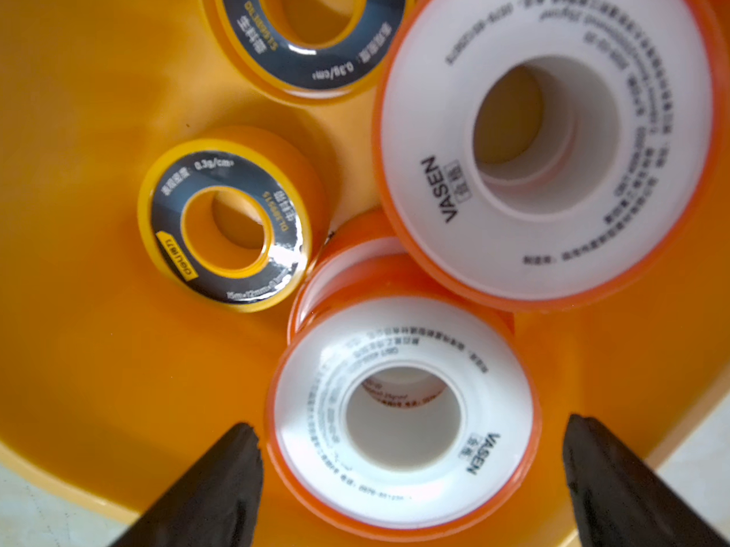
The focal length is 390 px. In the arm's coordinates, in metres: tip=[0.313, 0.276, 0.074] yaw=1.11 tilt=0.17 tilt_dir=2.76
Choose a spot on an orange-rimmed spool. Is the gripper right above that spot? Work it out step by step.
Orange-rimmed spool: pixel (498, 402)
Where the gripper would land: (418, 396)
Error right in the picture ≈ 0.021 m
Error up in the picture ≈ 0.004 m
Picture right, in the arm's axes = (cos(yaw), sin(yaw)) = (cos(1.11), sin(1.11)) = (0.445, 0.896)
Picture up, in the arm's axes = (-sin(yaw), cos(yaw)) = (-0.896, 0.445)
Move = error right · picture right + error up · picture up = 0.021 · (0.445, 0.896) + 0.004 · (-0.896, 0.445) = (0.006, 0.021) m
Target = tip + move = (0.313, 0.276) + (0.006, 0.021) = (0.319, 0.297) m
Length of the move = √(0.006² + 0.021²) = 0.022 m
Lined up (within 0.02 m)? 0.022 ≥ 0.02, so no
